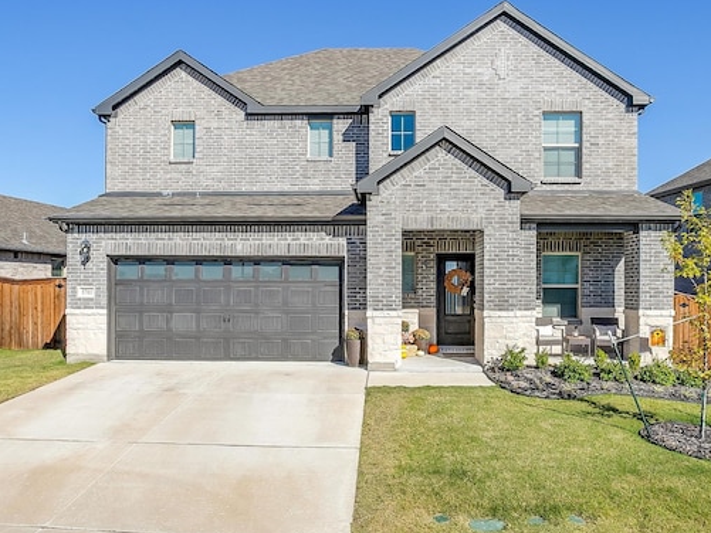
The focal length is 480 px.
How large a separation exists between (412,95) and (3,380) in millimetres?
12433

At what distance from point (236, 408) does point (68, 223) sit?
7810 mm

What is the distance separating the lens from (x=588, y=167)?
45.5 feet

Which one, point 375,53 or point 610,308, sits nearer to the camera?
point 610,308

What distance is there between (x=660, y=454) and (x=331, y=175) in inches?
434

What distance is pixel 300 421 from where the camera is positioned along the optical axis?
8.02 m

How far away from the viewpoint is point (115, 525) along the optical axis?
16.2ft

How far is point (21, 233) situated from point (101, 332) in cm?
1553

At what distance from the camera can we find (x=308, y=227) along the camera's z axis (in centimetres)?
1269

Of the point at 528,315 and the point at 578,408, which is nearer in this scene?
the point at 578,408

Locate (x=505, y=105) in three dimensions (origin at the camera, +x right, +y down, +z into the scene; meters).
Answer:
(4.33, -4.62, 13.97)

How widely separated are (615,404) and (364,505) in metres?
5.82

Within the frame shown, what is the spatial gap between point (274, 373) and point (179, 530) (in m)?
6.57

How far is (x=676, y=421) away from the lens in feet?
25.8

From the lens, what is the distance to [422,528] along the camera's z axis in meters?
4.80

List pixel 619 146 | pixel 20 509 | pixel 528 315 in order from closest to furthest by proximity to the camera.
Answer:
pixel 20 509 < pixel 528 315 < pixel 619 146

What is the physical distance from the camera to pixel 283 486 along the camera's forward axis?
576 centimetres

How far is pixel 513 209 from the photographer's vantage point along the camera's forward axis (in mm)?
11626

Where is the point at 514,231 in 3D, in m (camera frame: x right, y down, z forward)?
(3.83, -0.83, 11.61)

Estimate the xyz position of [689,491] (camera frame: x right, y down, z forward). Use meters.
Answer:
(3.85, 2.60, 5.49)

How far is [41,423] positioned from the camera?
796 cm

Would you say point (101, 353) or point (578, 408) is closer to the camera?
point (578, 408)

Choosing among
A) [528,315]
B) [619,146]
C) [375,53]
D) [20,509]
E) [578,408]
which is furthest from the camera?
[375,53]
